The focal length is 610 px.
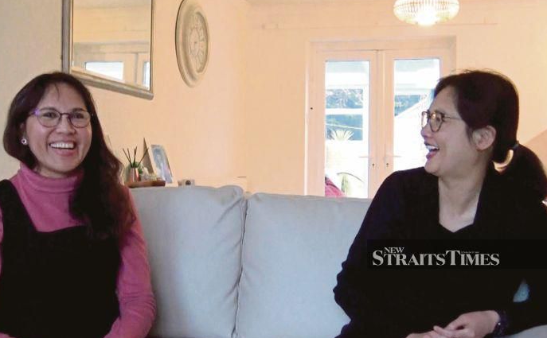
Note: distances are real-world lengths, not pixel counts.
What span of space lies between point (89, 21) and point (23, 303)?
199cm

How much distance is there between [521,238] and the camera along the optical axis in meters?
1.56

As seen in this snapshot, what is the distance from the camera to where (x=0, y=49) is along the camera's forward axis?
2397 mm

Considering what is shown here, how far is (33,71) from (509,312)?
2.12 meters

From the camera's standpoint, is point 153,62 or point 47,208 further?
point 153,62

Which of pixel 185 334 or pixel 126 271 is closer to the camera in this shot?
pixel 126 271

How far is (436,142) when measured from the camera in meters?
1.59

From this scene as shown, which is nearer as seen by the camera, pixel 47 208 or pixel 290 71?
pixel 47 208

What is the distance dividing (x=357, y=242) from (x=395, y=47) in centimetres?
499

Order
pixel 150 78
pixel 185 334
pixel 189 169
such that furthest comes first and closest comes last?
pixel 189 169 > pixel 150 78 > pixel 185 334

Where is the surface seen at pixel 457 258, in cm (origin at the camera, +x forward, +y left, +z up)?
(155, -46, -23)

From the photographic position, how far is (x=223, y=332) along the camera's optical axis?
1.87 meters

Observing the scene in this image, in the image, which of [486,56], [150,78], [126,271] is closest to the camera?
[126,271]

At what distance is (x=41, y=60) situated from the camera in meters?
2.69

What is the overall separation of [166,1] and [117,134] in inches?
46.2

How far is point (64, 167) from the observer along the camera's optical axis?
1.50 m

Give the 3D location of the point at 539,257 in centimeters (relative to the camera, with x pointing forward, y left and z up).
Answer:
(155, -66, -22)

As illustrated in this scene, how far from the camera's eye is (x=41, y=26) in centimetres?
268

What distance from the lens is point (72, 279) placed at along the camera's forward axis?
1.45 m

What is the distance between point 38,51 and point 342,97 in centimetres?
411

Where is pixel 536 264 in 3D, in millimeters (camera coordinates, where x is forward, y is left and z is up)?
(1547, -656, -239)

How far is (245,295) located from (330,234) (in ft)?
1.08

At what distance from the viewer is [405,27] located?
607 cm
